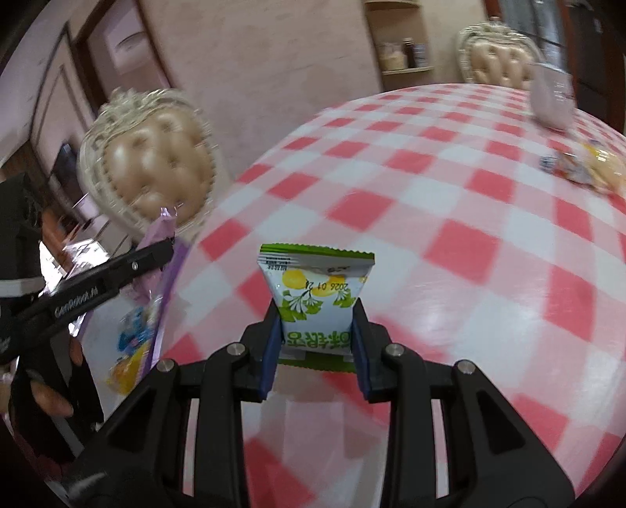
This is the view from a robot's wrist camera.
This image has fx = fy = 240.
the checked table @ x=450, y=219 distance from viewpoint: 0.19 meters
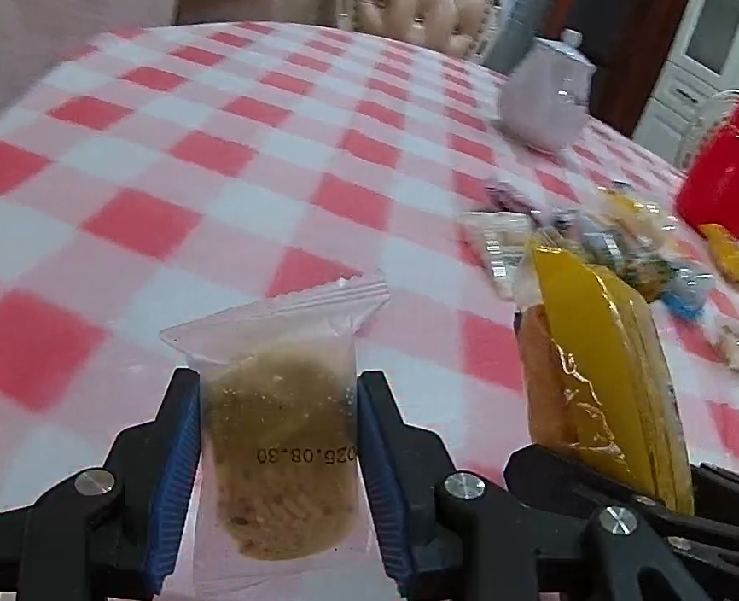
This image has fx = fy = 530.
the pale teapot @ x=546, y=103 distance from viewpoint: 0.60 meters
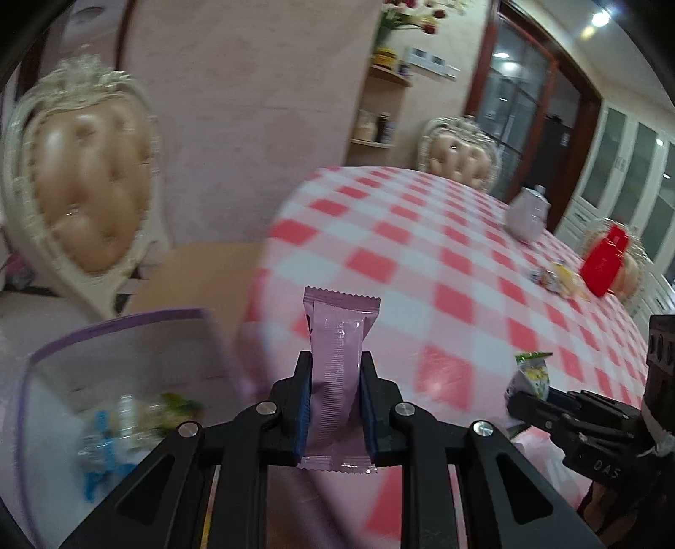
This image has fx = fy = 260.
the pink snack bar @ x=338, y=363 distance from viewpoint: 0.11 meters
